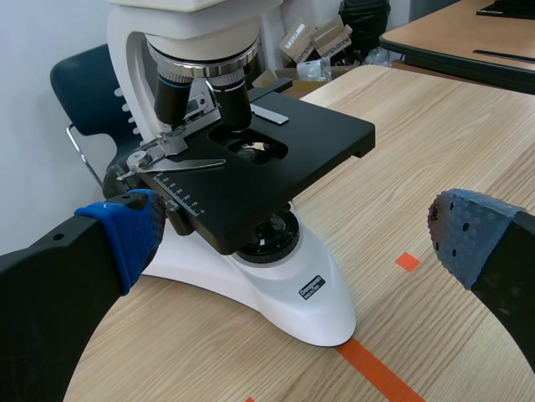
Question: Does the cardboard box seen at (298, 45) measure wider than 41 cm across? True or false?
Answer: false

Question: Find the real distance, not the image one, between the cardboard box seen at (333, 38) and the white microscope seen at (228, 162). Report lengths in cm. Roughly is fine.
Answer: about 194 cm

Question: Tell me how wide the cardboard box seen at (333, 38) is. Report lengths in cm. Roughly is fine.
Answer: about 16 cm

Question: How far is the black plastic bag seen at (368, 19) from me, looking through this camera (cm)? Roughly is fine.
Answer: about 191 cm

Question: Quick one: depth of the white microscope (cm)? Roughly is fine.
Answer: about 22 cm

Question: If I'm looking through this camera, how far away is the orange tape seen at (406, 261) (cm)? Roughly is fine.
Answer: about 35 cm

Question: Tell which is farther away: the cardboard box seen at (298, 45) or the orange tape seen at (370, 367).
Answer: the cardboard box

